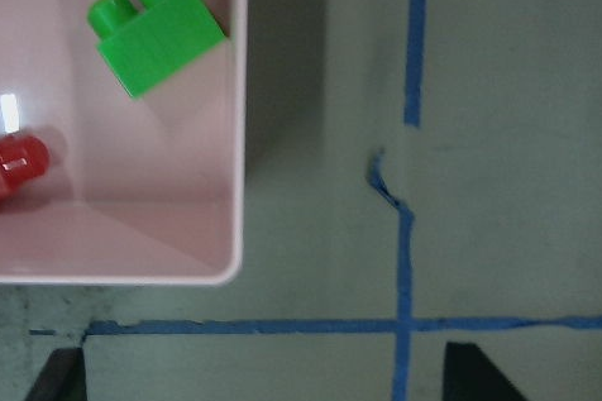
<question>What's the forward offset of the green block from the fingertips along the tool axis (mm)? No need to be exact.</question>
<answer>176 mm</answer>
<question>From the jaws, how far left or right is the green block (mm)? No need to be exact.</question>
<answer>53 mm left</answer>
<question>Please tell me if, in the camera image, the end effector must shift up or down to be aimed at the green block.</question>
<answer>up</answer>
